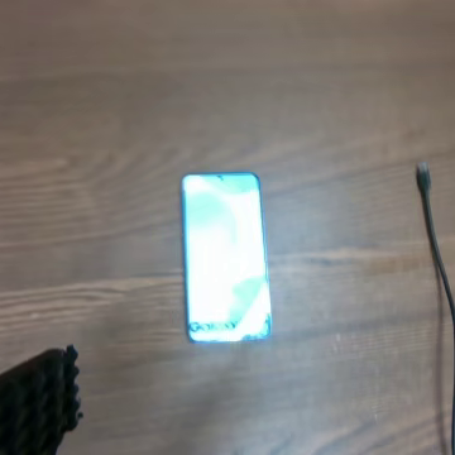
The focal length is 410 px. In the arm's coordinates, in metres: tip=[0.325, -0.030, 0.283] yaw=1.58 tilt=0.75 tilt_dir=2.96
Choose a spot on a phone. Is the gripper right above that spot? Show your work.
Phone: at (221, 200)
Going straight down, the gripper lands at: (213, 351)
Gap right in the image ≈ 0.002 m
Gap up in the image ≈ 0.138 m
Image right, in the arm's axes = (cos(yaw), sin(yaw)) = (cos(1.58), sin(1.58)) = (-0.009, 1.000)
Image up, in the arm's axes = (-sin(yaw), cos(yaw)) = (-1.000, -0.009)
Move = gap right * image right + gap up * image up = 0.002 * (-0.009, 1.000) + 0.138 * (-1.000, -0.009) = (-0.138, 0.001) m
Target = tip + move = (0.325, -0.030) + (-0.138, 0.001) = (0.187, -0.029) m
Distance to move = sqrt((-0.138)^2 + 0.001^2) = 0.138 m
Lined up (within 0.02 m)? 0.138 >= 0.02, so no
